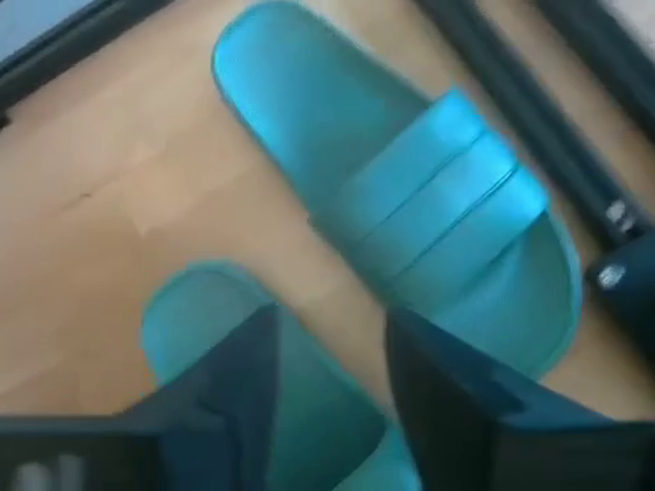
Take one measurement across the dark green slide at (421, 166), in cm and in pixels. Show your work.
Actual span ≈ 9.4 cm
Edges: (335, 246), (478, 115)
Span in pixels = √((478 - 335)² + (246 - 115)²) = 194 px
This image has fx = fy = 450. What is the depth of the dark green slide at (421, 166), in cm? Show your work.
Depth = focal length × actual span / span in pixels = 450 × 9.4 / 194 = 21.8 cm
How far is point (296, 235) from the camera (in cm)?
27.8
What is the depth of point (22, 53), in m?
0.321
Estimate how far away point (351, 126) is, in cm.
26.2
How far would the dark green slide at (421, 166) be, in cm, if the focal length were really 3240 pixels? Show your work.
Depth = focal length × actual span / span in pixels = 3240 × 9.4 / 194 = 157.0 cm
